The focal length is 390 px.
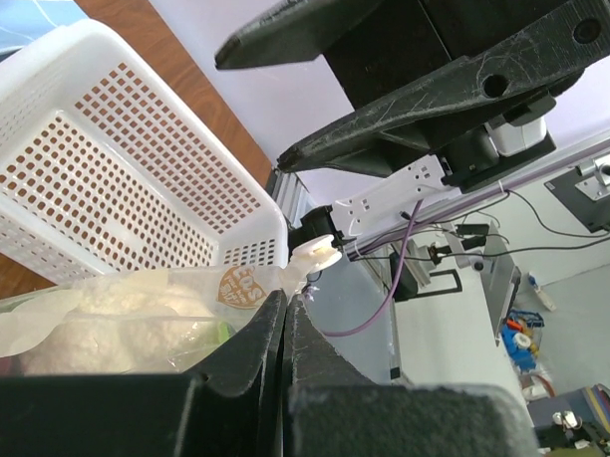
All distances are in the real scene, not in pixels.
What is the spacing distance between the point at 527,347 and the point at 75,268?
2.836 meters

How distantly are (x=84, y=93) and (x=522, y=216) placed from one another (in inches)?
95.96

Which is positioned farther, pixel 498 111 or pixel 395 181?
pixel 395 181

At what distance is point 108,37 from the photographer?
0.403 m

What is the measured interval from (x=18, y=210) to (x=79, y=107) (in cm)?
23.8

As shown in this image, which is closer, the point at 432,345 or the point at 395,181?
the point at 395,181

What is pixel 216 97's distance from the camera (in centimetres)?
79.7

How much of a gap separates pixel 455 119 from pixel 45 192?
0.386 metres

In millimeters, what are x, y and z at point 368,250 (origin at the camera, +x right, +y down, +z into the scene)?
(168, 58, 1026)

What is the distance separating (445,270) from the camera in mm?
2494

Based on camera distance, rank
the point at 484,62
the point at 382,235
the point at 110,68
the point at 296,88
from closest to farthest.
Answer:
1. the point at 484,62
2. the point at 110,68
3. the point at 296,88
4. the point at 382,235

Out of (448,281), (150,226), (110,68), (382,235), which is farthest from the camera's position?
(448,281)

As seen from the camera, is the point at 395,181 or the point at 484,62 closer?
the point at 484,62

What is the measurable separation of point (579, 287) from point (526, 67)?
3146 mm

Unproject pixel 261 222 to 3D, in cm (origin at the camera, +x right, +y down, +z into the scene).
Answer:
(-6.4, -0.9, 57.6)

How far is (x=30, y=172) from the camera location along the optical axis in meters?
0.378

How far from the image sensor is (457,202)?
0.951 meters

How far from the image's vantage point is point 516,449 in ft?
0.102

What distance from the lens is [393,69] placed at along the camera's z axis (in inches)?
7.00

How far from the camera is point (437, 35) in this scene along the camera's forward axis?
0.164 metres

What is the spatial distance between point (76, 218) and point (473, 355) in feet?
8.244

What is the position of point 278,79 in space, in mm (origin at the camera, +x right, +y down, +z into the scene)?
(-57, -322, 841)

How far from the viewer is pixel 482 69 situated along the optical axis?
5.48 inches
